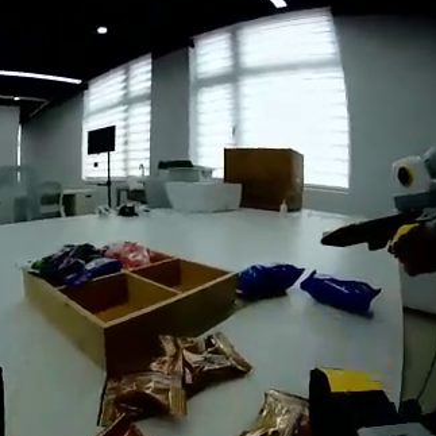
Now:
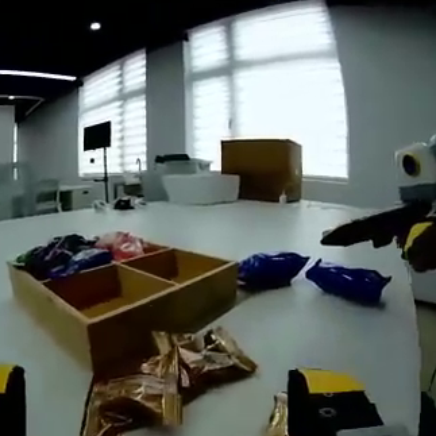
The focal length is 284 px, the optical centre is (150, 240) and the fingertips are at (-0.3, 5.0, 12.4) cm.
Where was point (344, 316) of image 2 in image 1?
[335, 325]
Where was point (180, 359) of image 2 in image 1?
[184, 360]
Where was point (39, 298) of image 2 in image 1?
[54, 303]
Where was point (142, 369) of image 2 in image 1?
[151, 367]
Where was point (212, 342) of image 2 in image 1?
[212, 345]
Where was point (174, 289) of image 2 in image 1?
[179, 297]
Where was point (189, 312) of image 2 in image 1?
[192, 318]
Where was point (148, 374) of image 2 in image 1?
[156, 371]
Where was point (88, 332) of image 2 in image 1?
[104, 335]
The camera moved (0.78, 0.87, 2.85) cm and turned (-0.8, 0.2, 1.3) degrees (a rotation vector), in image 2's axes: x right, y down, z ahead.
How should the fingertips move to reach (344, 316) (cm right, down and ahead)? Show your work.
In image 1: (335, 325)
Lens distortion: too large to triangulate
Depth by eye: about 26.1 cm
Right of the camera: about 22.3 cm
Down from the camera: about 8.7 cm
From the fingertips = (right, down, depth) - fingertips = (22.3, 8.7, 26.1) - (-0.3, 5.0, 12.4) = (22.6, 3.7, 13.7) cm
Would closing now pinch that exact spot? no
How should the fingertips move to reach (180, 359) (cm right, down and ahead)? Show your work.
In image 1: (184, 360)
Lens distortion: small
Without the rotation = (184, 360) rotated by (0.8, -0.2, -1.3) degrees = (185, 355)
Disparity in x = 185 - 180 = 5 px, too small to triangulate
Depth by eye: about 19.1 cm
Right of the camera: about 2.2 cm
Down from the camera: about 8.6 cm
From the fingertips = (right, down, depth) - fingertips = (2.2, 8.6, 19.1) - (-0.3, 5.0, 12.4) = (2.5, 3.6, 6.7) cm
Would closing now pinch that exact spot? no
